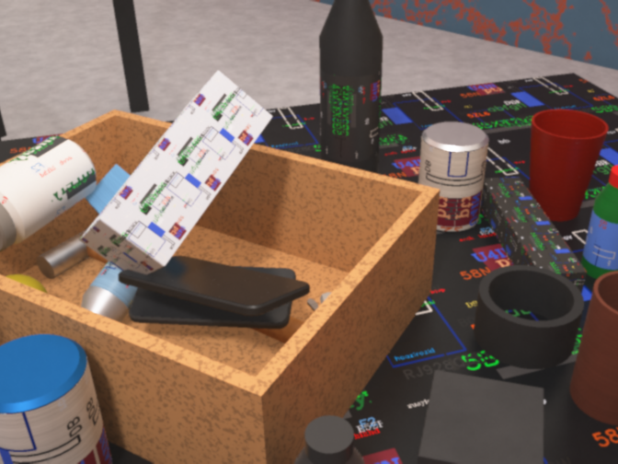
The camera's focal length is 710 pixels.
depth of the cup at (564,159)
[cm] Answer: 77.8 cm
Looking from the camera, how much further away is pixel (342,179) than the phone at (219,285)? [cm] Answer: 11.3 cm
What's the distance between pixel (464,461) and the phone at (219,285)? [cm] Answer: 23.3 cm
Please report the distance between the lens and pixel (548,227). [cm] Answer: 74.6 cm
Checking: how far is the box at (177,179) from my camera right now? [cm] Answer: 57.9 cm
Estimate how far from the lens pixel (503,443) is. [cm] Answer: 52.3 cm
